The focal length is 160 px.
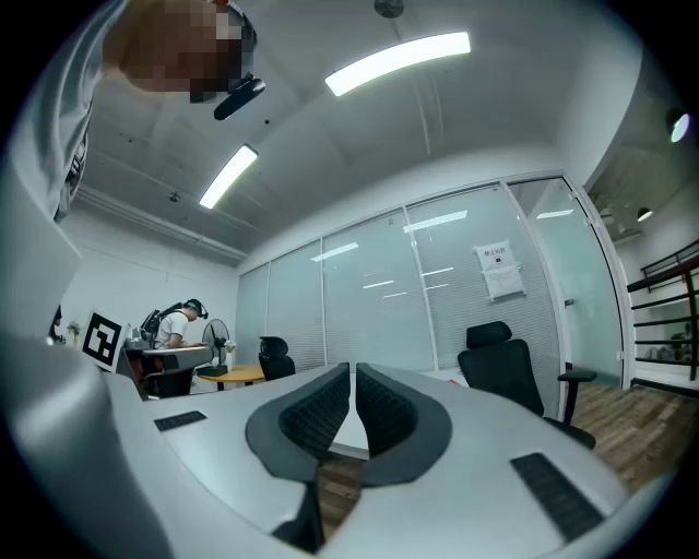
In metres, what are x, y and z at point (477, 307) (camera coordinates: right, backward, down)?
(1.105, -1.219, 0.229)

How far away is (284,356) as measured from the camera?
1.227 meters

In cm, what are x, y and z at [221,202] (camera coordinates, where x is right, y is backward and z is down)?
(-284.0, -286.3, -172.4)

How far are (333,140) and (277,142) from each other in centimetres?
89.4

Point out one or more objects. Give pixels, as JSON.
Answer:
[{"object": "glass partition wall", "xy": [437, 296]}]

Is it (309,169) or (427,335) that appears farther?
(309,169)

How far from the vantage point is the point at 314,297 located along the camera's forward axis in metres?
2.095

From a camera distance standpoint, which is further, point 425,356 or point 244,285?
point 244,285

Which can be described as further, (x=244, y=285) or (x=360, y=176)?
(x=244, y=285)

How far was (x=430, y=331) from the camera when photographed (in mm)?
1348

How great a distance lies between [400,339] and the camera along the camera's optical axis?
1.471 meters

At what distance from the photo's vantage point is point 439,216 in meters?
1.567

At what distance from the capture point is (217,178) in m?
1.570

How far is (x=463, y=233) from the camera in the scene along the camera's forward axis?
1.413m

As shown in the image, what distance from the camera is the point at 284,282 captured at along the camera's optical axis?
246.0 centimetres

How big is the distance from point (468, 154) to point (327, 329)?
9.267 ft

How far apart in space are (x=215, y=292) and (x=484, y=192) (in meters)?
4.636

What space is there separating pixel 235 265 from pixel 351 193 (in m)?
3.057
